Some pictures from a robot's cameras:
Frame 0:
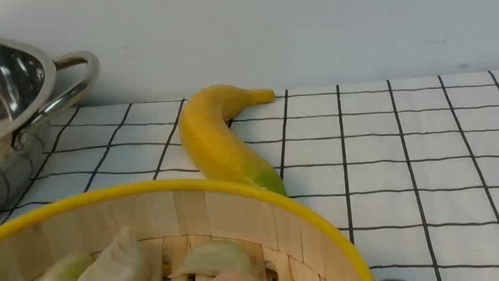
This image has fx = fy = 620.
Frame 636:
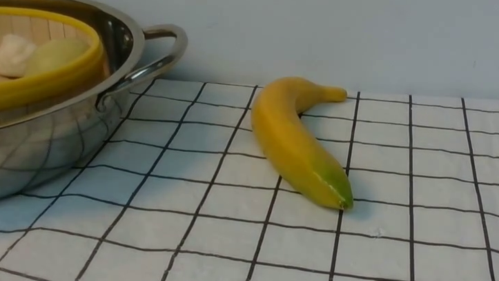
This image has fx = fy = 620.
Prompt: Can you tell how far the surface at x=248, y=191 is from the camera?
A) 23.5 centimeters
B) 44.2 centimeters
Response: B)

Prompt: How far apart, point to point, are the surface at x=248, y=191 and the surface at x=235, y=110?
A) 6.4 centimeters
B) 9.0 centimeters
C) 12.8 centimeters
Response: C)

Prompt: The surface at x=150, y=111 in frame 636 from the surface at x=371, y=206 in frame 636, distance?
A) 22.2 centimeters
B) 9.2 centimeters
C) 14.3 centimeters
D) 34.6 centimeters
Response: A)

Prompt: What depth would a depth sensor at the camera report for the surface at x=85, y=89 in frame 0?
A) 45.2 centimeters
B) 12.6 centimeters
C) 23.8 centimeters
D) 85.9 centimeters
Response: A)

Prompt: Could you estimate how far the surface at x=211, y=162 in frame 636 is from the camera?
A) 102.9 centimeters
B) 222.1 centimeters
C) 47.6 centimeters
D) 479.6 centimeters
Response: C)

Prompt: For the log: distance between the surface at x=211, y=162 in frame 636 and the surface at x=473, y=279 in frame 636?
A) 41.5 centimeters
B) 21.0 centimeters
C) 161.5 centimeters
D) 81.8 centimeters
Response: B)

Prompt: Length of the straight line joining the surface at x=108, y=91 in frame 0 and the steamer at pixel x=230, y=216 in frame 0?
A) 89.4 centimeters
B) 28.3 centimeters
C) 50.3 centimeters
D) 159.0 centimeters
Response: B)

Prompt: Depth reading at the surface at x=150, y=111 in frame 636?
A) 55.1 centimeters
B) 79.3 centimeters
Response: A)

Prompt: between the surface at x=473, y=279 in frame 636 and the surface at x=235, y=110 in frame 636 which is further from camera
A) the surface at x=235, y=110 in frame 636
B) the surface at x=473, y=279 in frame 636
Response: A)

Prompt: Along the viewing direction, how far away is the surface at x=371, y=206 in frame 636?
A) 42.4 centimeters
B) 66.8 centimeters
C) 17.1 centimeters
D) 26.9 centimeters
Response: A)

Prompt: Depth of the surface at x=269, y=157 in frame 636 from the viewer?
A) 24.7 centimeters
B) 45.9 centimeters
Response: B)

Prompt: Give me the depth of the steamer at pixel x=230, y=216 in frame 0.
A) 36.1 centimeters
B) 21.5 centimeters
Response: A)

